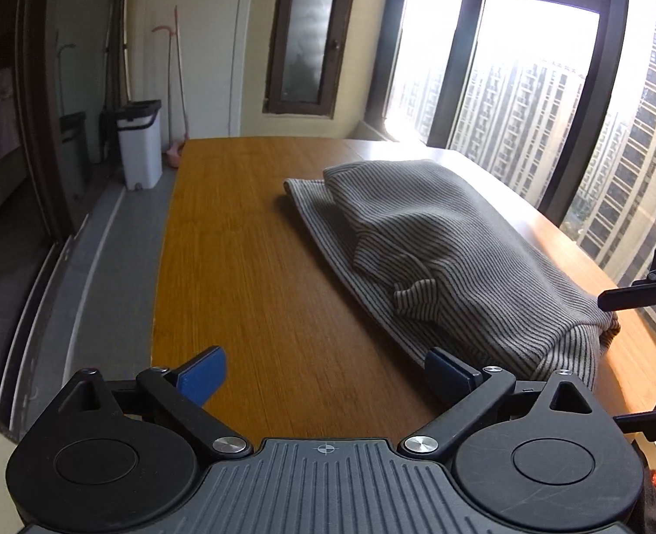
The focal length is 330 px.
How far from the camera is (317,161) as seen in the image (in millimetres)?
451

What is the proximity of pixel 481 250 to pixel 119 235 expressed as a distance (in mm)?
1296

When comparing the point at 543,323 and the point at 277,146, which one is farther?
the point at 277,146

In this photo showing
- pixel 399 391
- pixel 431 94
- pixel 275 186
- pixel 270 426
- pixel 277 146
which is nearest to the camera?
pixel 270 426

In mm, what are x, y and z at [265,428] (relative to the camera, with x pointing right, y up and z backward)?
(-33, -86, -157)

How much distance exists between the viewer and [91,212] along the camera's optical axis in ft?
3.789

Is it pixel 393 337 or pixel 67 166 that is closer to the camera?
pixel 393 337

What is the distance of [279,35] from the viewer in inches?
60.74

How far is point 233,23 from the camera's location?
4.522 feet

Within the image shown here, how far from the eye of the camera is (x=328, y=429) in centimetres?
16.3

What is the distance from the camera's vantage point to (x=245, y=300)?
227mm

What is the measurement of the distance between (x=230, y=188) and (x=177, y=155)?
150.5 cm

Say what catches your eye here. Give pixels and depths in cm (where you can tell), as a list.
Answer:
- counter (245, 253): 26.8 cm
- tall windows (519, 92)
- striped garment (450, 253): 22.0 cm

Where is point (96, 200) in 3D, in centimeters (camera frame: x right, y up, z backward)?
(-106.9, 31.3, -120.8)

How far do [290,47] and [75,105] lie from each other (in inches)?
49.86

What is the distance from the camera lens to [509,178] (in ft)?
3.692

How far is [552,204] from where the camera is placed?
0.875 metres

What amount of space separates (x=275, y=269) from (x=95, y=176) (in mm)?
1630
